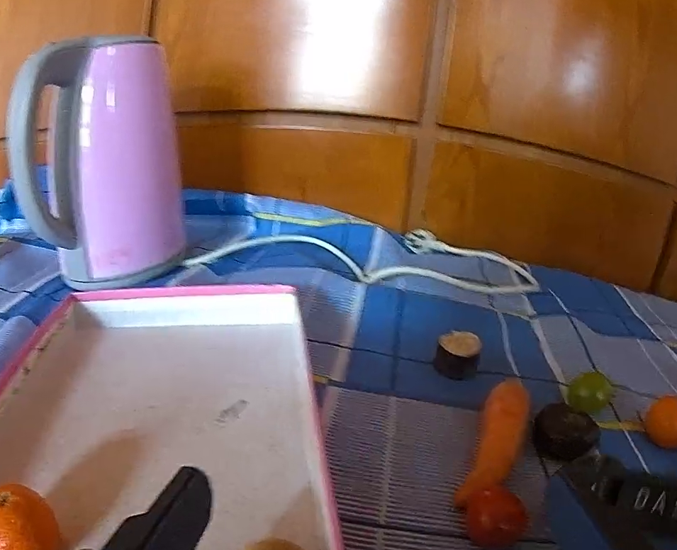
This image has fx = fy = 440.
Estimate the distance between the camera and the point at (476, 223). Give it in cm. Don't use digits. fifty-six centimetres
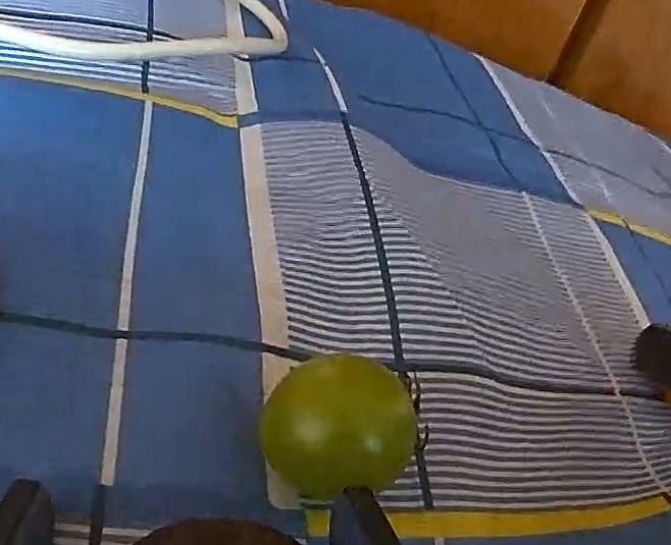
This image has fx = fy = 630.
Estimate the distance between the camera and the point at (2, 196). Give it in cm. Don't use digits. sixteen centimetres
